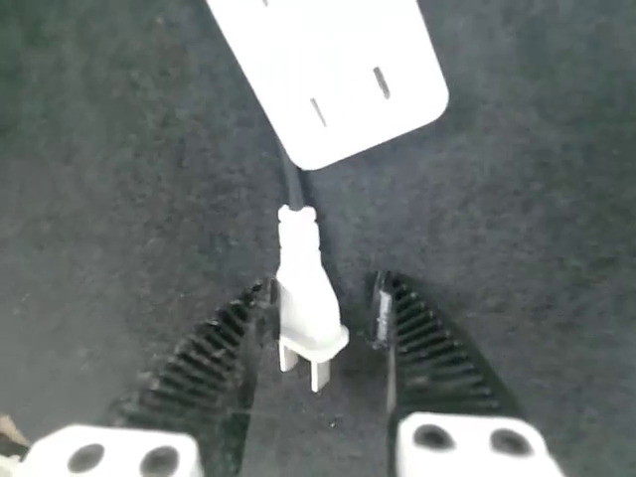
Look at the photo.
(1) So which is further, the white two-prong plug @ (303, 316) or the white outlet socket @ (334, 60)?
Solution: The white two-prong plug.
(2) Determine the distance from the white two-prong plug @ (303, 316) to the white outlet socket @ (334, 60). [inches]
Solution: 2.7 inches.
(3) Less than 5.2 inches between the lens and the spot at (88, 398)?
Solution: No.
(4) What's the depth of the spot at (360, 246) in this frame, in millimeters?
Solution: 119 millimeters.
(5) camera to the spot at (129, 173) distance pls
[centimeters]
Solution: 11.6 centimeters.
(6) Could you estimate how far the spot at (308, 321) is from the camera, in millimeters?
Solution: 122 millimeters.
